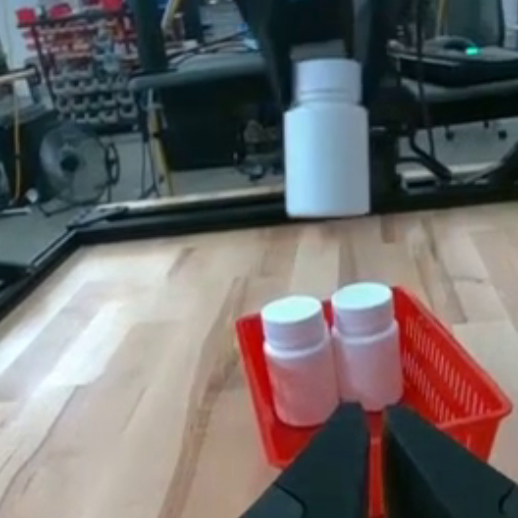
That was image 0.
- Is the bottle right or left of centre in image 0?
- Right.
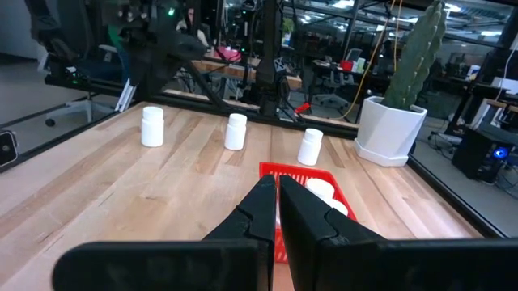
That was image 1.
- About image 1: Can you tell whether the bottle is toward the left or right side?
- Left.
